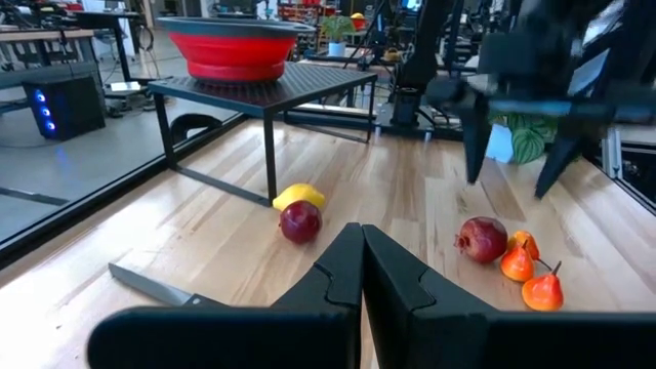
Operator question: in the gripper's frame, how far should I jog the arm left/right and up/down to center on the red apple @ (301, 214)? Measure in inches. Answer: Go 1.7in to the left and 3.9in down.
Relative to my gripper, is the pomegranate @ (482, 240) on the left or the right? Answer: I'd say right.
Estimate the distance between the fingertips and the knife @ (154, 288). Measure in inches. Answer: Roughly 10.7in.
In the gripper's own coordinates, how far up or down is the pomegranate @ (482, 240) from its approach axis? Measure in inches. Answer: The gripper should go 4.6in down.
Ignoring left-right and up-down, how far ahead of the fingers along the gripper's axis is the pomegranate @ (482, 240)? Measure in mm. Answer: 213mm more.
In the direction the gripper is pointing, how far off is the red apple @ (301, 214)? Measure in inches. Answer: Around 9.4in forward.
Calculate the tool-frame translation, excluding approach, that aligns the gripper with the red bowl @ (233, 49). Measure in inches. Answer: Go 5.3in to the left and 3.0in up.
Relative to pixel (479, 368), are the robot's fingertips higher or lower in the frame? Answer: The robot's fingertips are higher in the frame.
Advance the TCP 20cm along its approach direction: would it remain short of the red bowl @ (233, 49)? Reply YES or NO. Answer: YES
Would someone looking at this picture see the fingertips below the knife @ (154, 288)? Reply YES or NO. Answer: NO.
